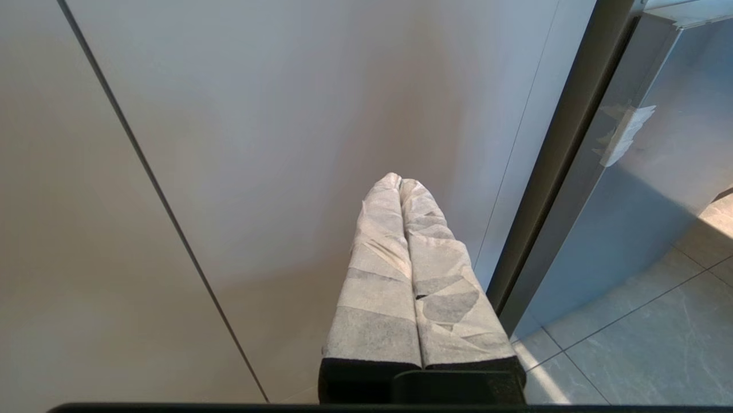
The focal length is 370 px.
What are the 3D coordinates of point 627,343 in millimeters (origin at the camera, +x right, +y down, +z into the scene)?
(688, 351, 976)

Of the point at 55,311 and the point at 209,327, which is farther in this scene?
the point at 209,327

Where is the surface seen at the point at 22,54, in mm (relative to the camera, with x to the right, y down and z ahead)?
(-221, -100, 241)

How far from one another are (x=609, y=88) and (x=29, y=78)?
24.50 inches

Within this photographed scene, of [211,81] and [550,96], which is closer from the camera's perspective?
[211,81]

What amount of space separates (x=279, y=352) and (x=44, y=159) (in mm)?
454

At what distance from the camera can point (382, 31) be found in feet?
1.13

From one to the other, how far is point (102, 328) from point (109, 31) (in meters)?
0.33

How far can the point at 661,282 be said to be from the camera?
1.11 m

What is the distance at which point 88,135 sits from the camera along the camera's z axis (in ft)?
0.94

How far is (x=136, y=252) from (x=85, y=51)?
19.6cm

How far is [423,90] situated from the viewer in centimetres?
41.1

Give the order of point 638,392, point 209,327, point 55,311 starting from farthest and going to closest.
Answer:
1. point 638,392
2. point 209,327
3. point 55,311

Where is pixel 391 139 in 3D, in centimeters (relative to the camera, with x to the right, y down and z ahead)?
(3.0, -8.3, 43.6)

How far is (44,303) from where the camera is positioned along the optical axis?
36.4 cm

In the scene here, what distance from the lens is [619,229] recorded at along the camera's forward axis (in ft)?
2.43

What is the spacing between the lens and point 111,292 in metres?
0.39

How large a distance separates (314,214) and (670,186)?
70.3cm

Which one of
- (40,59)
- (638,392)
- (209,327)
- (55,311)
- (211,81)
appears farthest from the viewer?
(638,392)

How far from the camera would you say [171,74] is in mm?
288

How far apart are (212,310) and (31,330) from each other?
6.90 inches

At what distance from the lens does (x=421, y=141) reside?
1.513 ft
